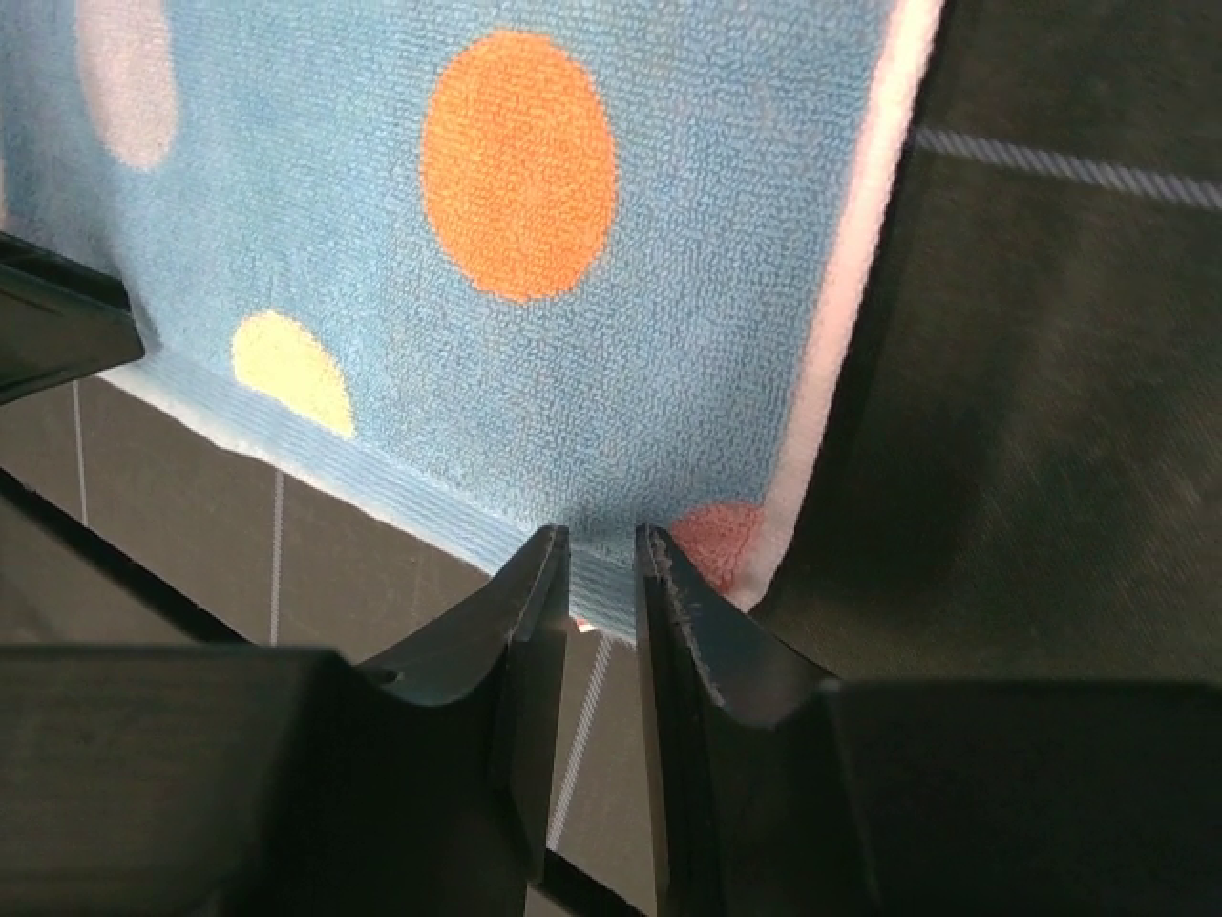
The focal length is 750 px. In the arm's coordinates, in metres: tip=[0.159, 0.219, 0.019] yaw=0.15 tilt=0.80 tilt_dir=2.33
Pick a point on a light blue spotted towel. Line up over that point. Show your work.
Light blue spotted towel: at (503, 268)
Going straight down, the gripper lands at: (610, 541)
Error right in the picture: about -0.021 m
Error up in the picture: about 0.055 m
Picture right, in the arm's axes = (cos(yaw), sin(yaw)) = (cos(0.15), sin(0.15)) = (0.989, 0.149)
Picture up, in the arm's axes = (-sin(yaw), cos(yaw)) = (-0.149, 0.989)
Move = error right * picture right + error up * picture up = -0.021 * (0.989, 0.149) + 0.055 * (-0.149, 0.989) = (-0.029, 0.051) m
Goal = tip + move = (0.159, 0.219) + (-0.029, 0.051) = (0.130, 0.270) m
Length of the move = sqrt((-0.029)^2 + 0.051^2) = 0.059 m
Lined up already (within 0.02 m)? 0.059 >= 0.02, so no
